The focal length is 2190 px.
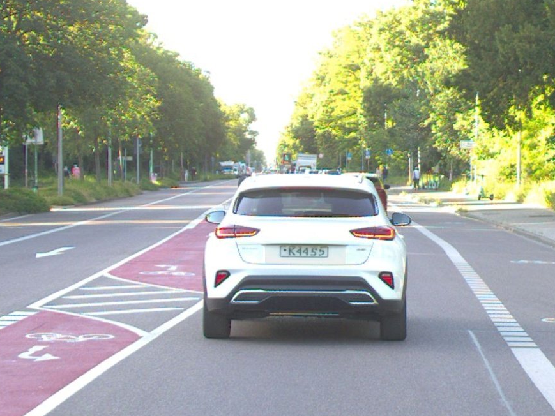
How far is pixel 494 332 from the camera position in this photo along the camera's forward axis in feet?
70.1

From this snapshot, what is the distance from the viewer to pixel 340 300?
1815 cm

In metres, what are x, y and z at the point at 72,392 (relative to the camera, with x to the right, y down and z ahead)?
(-1.39, 1.25, 14.94)

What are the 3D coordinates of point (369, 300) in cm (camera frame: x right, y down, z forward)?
(76, 77, 1817)

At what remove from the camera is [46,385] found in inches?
609

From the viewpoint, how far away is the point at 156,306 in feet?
80.1

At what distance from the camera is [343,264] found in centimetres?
1822

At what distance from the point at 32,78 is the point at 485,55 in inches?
669

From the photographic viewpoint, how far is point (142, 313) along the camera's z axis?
23099 mm

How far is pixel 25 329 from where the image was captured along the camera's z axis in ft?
68.2

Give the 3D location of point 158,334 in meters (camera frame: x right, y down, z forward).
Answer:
(-1.10, 1.17, 20.28)

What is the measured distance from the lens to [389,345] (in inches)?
768

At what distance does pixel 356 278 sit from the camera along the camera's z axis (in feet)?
59.6
